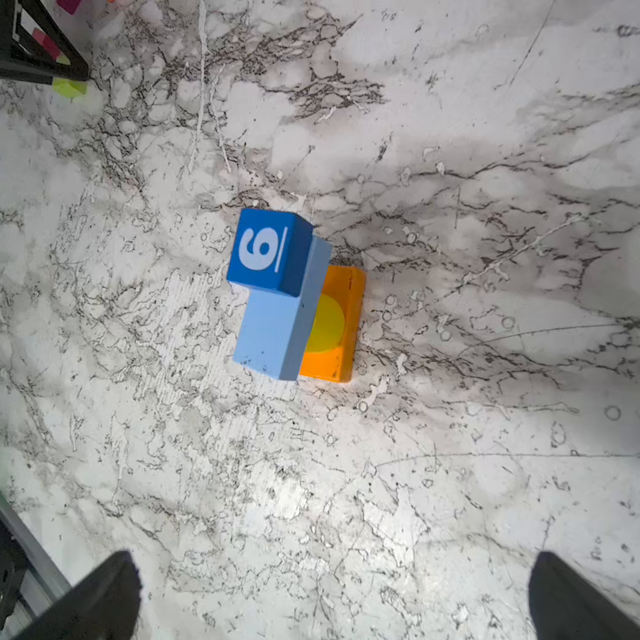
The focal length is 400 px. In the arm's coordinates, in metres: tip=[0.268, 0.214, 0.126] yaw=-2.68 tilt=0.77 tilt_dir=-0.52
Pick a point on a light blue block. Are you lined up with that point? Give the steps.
Light blue block: at (277, 316)
Spot straight below the gripper: (443, 491)
Gap right in the image ≈ -0.054 m
Gap up in the image ≈ 0.074 m
Image right, in the arm's axes = (cos(yaw), sin(yaw)) = (cos(-2.68), sin(-2.68)) = (-0.895, -0.445)
Image up, in the arm's axes = (-sin(yaw), cos(yaw)) = (0.445, -0.895)
Move = gap right · image right + gap up · image up = -0.054 · (-0.895, -0.445) + 0.074 · (0.445, -0.895) = (0.081, -0.042) m
New position = tip + move = (0.268, 0.214) + (0.081, -0.042) = (0.349, 0.172) m
Length of the move = √(0.081² + (-0.042)²) = 0.091 m
Lined up (within 0.02 m)? 0.091 ≥ 0.02, so no
